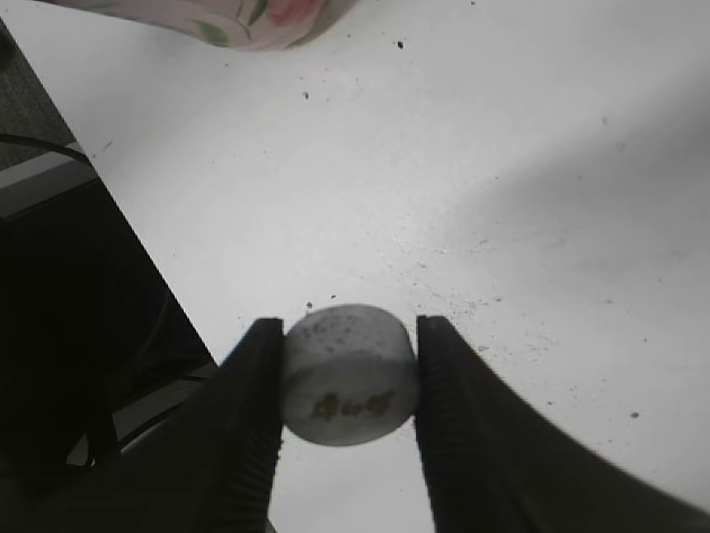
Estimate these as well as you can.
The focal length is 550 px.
Prompt: Pick the nearer of the small white-grey cap seen at (346, 375) and the point at (159, 477). Answer in a sentence.
Response: The point at (159, 477) is the nearer one.

Prompt: Give me the direct distance from the point at (640, 406) to the small white-grey cap seen at (346, 375). Tell me briefly.
Response: approx 15.4cm

Prompt: How far into the scene is the point at (598, 441), counting from the camera? Tell me briefly.
Response: 22.1cm from the camera.

Prompt: How far back from the lens is the point at (654, 152)? Tell me briefly.
Response: Somewhere near 18.9cm.

Prompt: Estimate the camera's range to the point at (322, 384). Tell me briefly.
Response: Close to 10.9cm.

